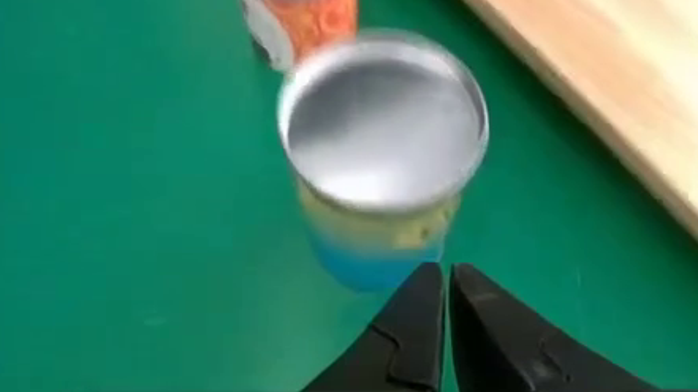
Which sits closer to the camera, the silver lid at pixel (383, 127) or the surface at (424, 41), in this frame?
silver lid at pixel (383, 127)
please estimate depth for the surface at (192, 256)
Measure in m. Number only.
0.252
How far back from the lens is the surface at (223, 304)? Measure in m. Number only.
0.242
